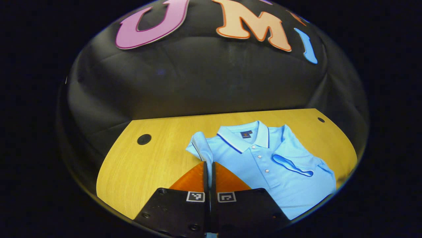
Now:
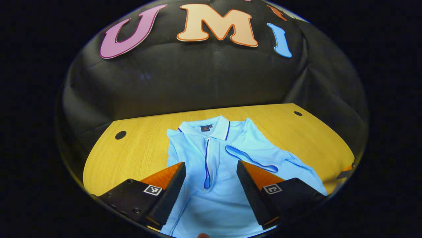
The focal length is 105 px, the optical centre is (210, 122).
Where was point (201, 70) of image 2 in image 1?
[240, 71]
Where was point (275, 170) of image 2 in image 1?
[310, 175]
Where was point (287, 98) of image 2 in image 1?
[309, 104]
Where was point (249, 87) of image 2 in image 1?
[281, 91]
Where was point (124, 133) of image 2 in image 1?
[148, 136]
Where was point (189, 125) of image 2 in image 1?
[229, 130]
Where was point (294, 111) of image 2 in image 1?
[318, 117]
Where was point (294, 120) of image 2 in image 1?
[319, 127]
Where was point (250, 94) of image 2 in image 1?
[281, 98]
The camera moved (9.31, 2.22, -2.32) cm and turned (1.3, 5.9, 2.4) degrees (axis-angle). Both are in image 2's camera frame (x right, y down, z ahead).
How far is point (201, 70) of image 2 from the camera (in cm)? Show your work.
Same point in image 1: (240, 71)
Lens distortion: too large to triangulate
Depth by eye ≈ 34.6 cm
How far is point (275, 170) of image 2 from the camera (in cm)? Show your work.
Same point in image 1: (310, 175)
Lens distortion: too large to triangulate
Depth by eye ≈ 17.1 cm
